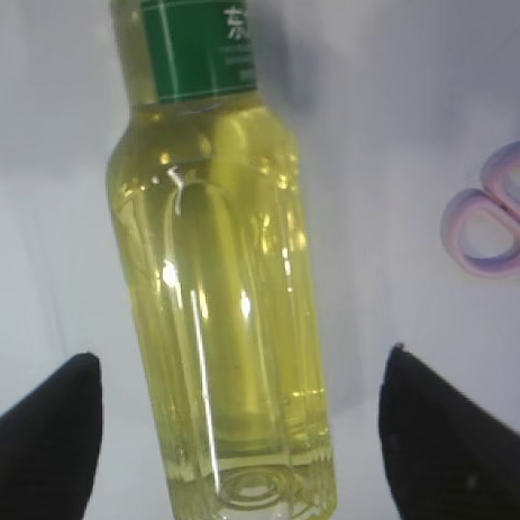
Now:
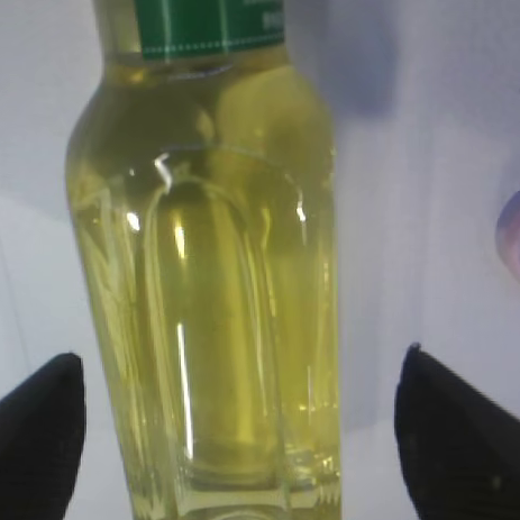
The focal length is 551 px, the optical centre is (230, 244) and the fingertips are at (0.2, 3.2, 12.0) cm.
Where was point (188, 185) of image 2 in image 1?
[194, 186]
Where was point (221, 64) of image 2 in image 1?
[213, 104]
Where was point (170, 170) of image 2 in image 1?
[180, 176]
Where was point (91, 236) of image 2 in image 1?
[128, 228]
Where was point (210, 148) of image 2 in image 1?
[209, 159]
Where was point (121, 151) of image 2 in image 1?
[146, 166]
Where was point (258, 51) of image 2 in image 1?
[238, 95]
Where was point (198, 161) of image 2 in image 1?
[201, 168]
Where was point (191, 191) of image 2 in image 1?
[197, 190]
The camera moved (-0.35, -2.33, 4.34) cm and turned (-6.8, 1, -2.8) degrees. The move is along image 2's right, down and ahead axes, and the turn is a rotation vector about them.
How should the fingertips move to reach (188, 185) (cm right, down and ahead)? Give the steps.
In image 1: (194, 186)
Lens distortion: small
With the camera's turn undone = (194, 186) rotated by (6.8, -1, 2.8) degrees = (188, 117)
Shift in y = 117 − 185 = -68 px
Pixels from centre = 117 − 244 = -127 px
Depth = (focal length × move down − pixels from centre × move ahead) / shift = (551 × (-2.33) − (-127) × 4.34) / (-68) = (-1283.83 − (-551.18)) / (-68) = -732.65 / (-68) = 10.8 cm
Right of the camera = (x − centre x) × depth / focal length = (188 − 230) × 10.8 / 551 = -0.8 cm
Down from the camera = (y − centre y) × depth / focal length = (185 − 244) × 10.8 / 551 = -1.2 cm
From the fingertips = (right, down, depth) − fingertips = (-0.8, -1.2, 10.8) − (0.2, 3.2, 12.0) = (-1.0, -4.4, -1.2) cm
Is that point where the fingertips would close? no
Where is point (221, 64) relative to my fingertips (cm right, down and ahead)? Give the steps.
In image 1: (213, 104)
Lens distortion: small
With the camera's turn undone = (213, 104) rotated by (6.8, -1, 2.8) degrees = (211, 31)
Shift in y = 31 − 64 = -33 px
Pixels from centre = 31 − 244 = -213 px
Depth = (focal length × move down − pixels from centre × move ahead) / shift = (551 × (-2.33) − (-213) × 4.34) / (-33) = (-1283.83 − (-924.42)) / (-33) = -359.41 / (-33) = 10.9 cm
Right of the camera = (x − centre x) × depth / focal length = (221 − 230) × 10.9 / 551 = -0.2 cm
Down from the camera = (y − centre y) × depth / focal length = (64 − 244) × 10.9 / 551 = -3.6 cm
From the fingertips = (right, down, depth) − fingertips = (-0.2, -3.6, 10.9) − (0.2, 3.2, 12.0) = (-0.4, -6.8, -1.1) cm
Is that point where the fingertips would close? no
